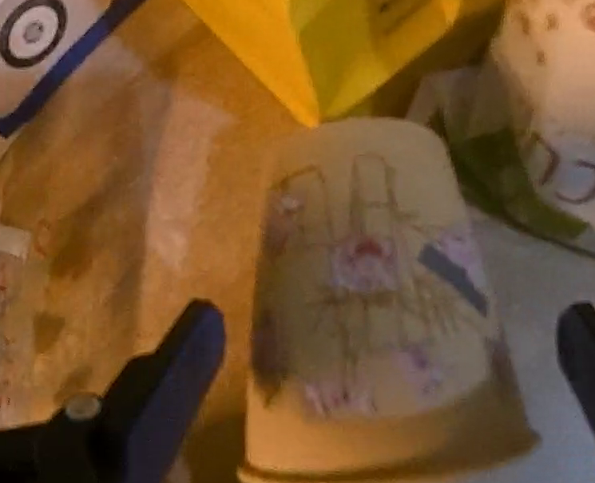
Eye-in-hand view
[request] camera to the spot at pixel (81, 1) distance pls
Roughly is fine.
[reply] 16 centimetres.
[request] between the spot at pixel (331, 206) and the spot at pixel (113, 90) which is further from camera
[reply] The spot at pixel (113, 90).
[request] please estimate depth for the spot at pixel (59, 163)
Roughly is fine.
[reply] 18 centimetres.
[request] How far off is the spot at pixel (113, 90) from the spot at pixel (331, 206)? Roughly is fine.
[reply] 12 centimetres.
